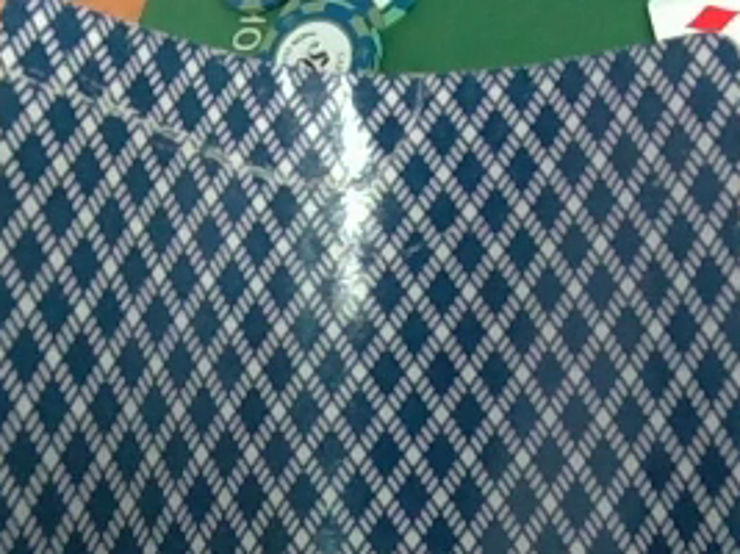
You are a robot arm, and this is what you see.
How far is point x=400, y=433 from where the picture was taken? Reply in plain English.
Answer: Around 0.071 m.
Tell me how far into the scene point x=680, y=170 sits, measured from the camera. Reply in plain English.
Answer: I'd say 0.071 m.
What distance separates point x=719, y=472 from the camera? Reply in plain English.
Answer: Point x=719, y=472 sits about 0.069 m away.
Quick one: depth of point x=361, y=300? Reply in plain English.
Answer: 0.072 m.
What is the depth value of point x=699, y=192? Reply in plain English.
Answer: It's about 0.071 m away.
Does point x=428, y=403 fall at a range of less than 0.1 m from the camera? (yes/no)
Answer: yes
